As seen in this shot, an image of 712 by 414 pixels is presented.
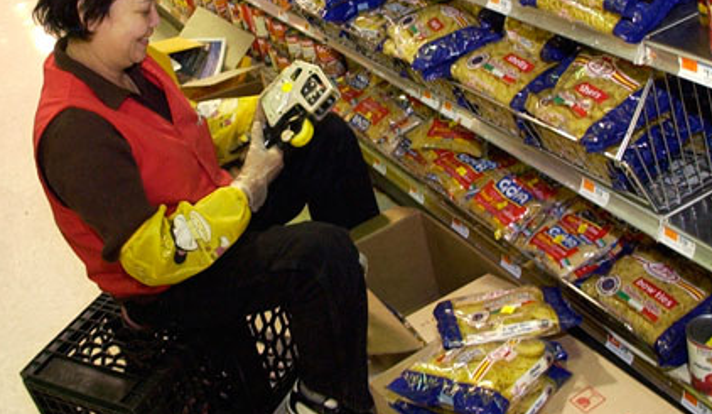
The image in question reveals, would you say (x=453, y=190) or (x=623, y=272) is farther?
(x=453, y=190)

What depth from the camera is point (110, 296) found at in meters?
2.73

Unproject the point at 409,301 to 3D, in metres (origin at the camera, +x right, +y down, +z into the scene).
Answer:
(0.17, 0.31, 3.11)

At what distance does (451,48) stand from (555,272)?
0.70m

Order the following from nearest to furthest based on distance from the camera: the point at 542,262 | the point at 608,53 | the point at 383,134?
1. the point at 608,53
2. the point at 542,262
3. the point at 383,134

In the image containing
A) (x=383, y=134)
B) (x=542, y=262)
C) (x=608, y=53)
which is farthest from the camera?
(x=383, y=134)

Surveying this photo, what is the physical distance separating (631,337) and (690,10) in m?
0.85

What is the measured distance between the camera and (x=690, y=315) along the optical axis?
2182 millimetres

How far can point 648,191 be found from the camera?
83.4 inches

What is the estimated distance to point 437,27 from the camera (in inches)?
109

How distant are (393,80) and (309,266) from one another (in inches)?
42.0

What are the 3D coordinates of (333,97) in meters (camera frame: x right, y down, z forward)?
(-0.06, -0.30, 2.59)

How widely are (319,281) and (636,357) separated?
805 mm

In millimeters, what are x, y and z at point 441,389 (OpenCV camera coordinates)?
(189, 404, 2115)

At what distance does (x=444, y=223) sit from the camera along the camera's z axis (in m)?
3.10

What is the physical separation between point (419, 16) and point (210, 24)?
2095mm

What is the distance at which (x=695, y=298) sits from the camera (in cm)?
221

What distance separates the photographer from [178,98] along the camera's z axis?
2.54 meters

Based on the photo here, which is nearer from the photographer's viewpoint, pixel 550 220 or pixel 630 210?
pixel 630 210

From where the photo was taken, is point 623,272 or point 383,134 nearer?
point 623,272

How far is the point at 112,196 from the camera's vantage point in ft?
6.78

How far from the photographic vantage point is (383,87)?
11.5ft

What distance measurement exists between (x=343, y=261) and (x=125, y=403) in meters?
0.62
